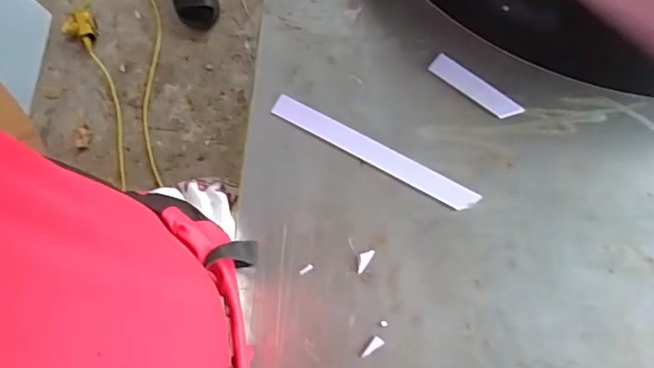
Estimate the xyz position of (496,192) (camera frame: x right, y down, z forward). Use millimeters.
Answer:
(188, 10, 584)

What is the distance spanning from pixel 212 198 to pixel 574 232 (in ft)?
1.314

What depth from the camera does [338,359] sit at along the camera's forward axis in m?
0.543

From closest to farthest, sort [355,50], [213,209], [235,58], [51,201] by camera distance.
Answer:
[51,201] → [213,209] → [355,50] → [235,58]

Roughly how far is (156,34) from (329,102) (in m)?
1.072

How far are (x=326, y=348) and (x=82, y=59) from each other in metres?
1.284

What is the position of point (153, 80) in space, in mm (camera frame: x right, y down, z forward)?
(-489, -292, 1484)

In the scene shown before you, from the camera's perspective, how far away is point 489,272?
56.3 centimetres

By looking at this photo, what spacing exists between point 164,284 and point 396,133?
35.0cm

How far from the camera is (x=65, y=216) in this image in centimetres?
24.9

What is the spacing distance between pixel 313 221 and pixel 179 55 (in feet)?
3.503

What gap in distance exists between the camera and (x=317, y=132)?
60.8 centimetres

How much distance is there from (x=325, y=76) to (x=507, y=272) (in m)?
0.307

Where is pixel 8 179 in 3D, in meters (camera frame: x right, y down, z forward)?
(-0.132, -0.002, 0.218)

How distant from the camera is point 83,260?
25.9cm

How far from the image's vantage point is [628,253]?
563mm

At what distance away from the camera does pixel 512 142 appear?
60.2 cm

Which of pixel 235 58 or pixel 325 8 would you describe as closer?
pixel 325 8

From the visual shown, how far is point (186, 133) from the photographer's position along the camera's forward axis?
145.9 cm

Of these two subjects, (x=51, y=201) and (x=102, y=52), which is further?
(x=102, y=52)

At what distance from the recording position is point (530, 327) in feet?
1.791

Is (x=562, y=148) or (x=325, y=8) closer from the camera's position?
(x=562, y=148)

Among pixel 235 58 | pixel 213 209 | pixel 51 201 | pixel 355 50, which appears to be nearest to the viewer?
pixel 51 201
